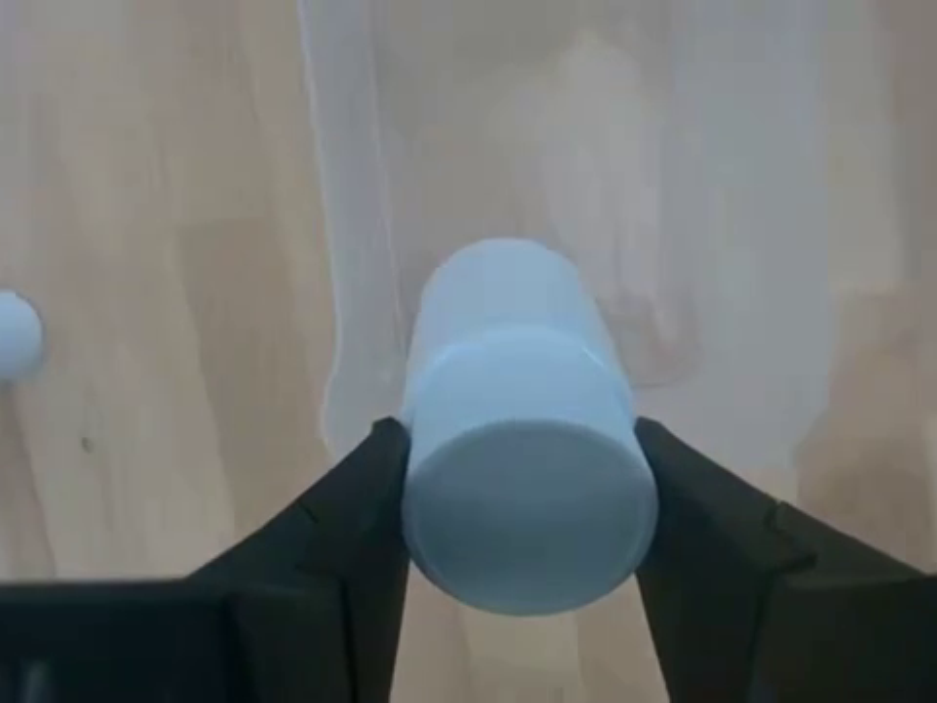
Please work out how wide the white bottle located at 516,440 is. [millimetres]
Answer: roughly 33 mm
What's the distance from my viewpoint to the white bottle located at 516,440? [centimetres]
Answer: roughly 8.6 cm
